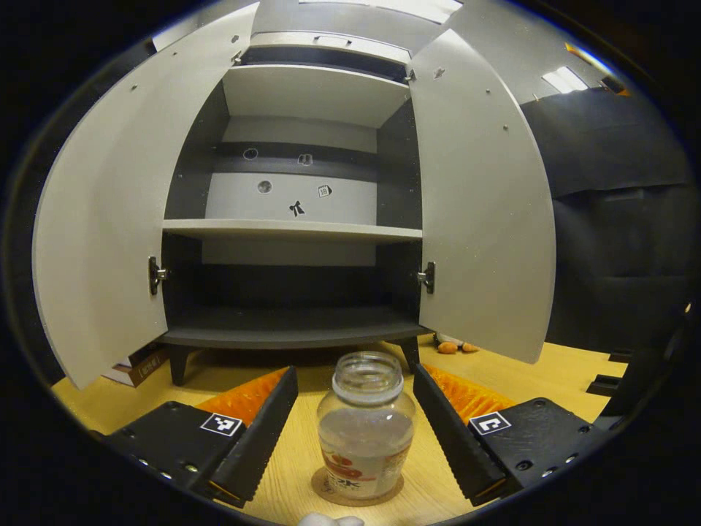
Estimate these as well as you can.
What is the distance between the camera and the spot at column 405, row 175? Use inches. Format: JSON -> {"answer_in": 19.9}
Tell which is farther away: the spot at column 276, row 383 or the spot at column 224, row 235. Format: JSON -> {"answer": "spot at column 224, row 235"}
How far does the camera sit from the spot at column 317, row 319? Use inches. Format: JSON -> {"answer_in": 19.1}
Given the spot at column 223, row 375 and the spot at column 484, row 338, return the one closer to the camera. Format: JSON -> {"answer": "spot at column 484, row 338"}
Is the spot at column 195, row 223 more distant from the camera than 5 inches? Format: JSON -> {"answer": true}
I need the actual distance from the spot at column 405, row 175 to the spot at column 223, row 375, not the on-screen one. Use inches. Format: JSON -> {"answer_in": 25.5}
